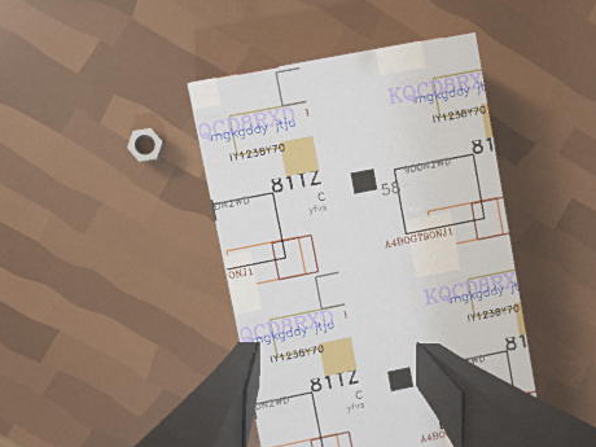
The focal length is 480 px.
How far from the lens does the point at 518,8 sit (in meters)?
0.268

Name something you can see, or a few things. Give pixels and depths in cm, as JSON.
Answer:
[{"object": "book", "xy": [360, 248], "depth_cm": 24.1}, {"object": "nut", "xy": [139, 137], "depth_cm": 25.7}]

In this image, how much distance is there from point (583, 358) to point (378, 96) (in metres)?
0.194

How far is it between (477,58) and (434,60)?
2.1 centimetres

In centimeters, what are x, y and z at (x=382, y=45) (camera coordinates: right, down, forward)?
(4.7, -9.8, 26.6)

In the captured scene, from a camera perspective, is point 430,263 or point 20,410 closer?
point 430,263

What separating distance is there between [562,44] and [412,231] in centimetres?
14.2

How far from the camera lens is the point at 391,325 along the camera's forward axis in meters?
0.243

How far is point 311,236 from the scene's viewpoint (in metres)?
0.239

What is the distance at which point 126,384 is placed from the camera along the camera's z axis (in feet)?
0.885

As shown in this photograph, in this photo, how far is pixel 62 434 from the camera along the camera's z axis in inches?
10.62

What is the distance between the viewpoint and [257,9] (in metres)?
0.262

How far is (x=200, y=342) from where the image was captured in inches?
10.64

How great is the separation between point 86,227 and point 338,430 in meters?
0.171

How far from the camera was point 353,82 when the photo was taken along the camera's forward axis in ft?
0.774

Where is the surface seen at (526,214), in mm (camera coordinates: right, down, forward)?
(130, -5, 274)
